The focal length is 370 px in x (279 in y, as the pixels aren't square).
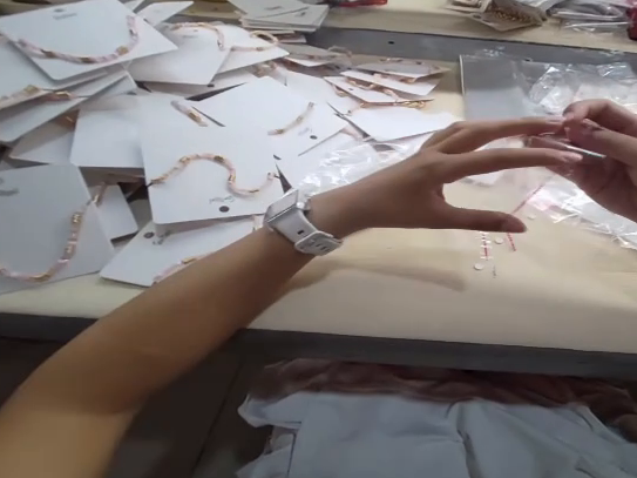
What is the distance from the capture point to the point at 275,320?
0.897ft

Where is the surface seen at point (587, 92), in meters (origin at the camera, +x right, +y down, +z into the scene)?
(0.301, -0.221, 0.343)

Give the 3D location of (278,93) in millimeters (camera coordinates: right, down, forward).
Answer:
(-37, -187, 369)

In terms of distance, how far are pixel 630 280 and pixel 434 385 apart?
0.250 metres

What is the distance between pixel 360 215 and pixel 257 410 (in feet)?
1.047

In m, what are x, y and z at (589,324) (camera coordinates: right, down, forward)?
(0.181, 0.079, 0.220)

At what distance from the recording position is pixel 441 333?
24.3 cm

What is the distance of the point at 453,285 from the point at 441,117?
0.253 metres

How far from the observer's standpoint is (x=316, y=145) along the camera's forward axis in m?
0.346

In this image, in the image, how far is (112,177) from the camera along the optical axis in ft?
1.129

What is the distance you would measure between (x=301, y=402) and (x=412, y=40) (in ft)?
2.173

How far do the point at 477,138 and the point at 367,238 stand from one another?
149 millimetres

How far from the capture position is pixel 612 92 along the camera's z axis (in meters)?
0.330

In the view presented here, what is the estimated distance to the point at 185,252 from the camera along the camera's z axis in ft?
1.028

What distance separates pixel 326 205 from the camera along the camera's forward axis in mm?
228

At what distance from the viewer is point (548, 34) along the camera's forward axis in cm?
50.8

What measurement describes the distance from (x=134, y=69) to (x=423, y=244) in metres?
0.332

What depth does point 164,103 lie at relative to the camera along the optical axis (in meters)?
0.344
